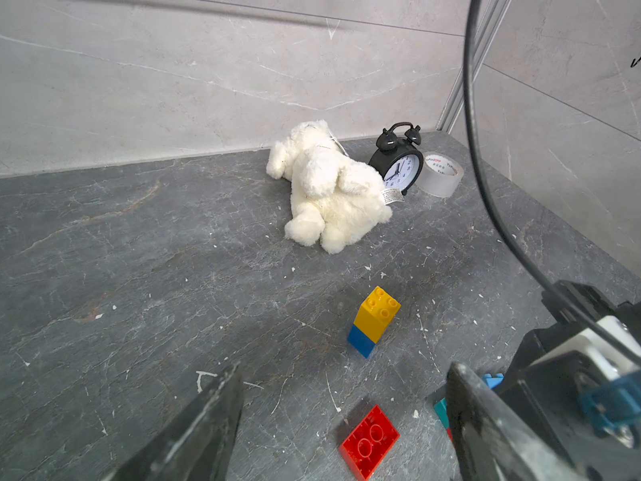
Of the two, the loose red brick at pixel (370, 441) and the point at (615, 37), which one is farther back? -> the point at (615, 37)
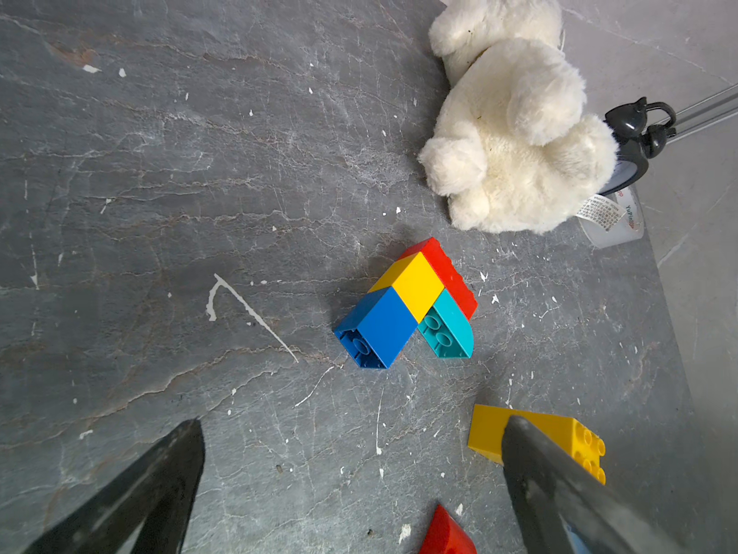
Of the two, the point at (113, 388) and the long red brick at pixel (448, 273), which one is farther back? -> the long red brick at pixel (448, 273)
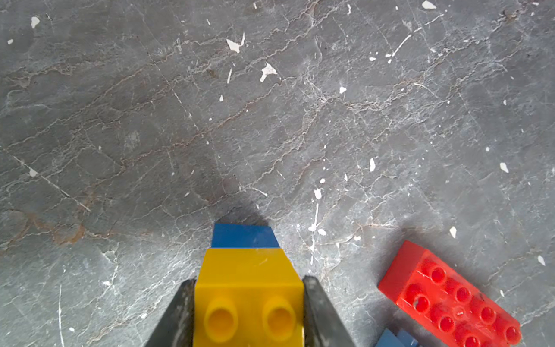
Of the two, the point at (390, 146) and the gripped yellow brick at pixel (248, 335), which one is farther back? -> the point at (390, 146)
